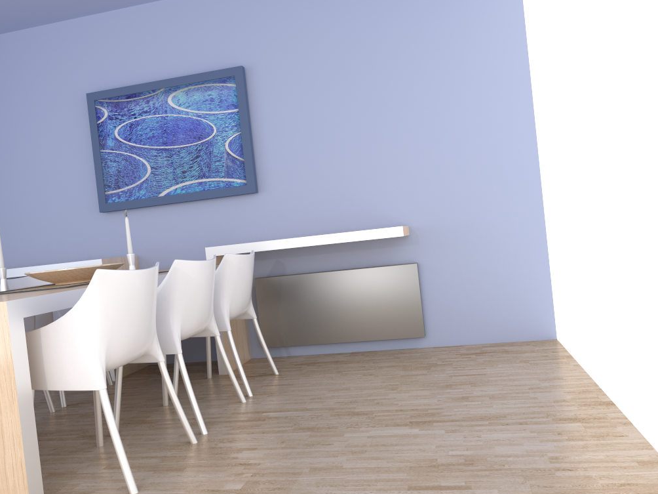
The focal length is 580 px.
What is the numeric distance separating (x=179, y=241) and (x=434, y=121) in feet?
6.71

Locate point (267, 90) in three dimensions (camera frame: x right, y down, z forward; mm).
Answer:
(-438, -1115, 4159)

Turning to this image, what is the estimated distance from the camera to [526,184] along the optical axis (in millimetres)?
3808

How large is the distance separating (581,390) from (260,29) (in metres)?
3.13

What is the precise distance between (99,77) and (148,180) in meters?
0.92

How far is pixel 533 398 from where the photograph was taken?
8.56 feet

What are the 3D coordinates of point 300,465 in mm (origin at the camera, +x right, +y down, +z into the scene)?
(-104, 797, 2121)

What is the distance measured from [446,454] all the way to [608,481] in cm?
54

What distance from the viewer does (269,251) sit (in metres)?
4.20

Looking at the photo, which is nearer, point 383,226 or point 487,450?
point 487,450

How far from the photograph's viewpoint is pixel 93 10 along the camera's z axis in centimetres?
435

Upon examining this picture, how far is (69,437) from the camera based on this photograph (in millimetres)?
2779

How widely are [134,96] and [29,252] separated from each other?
4.99 feet

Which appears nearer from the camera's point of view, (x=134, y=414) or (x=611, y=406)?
(x=611, y=406)

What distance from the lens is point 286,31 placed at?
411cm

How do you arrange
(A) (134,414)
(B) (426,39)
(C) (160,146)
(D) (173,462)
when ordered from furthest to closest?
(C) (160,146) → (B) (426,39) → (A) (134,414) → (D) (173,462)

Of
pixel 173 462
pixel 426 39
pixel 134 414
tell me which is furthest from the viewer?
pixel 426 39

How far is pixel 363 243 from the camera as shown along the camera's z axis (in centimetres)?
405

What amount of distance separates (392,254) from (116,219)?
2133mm

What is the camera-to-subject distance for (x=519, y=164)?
3.81 m

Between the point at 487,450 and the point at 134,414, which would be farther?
the point at 134,414

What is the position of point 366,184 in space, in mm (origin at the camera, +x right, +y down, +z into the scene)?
(261, -432, 4031)

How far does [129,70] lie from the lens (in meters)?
4.38
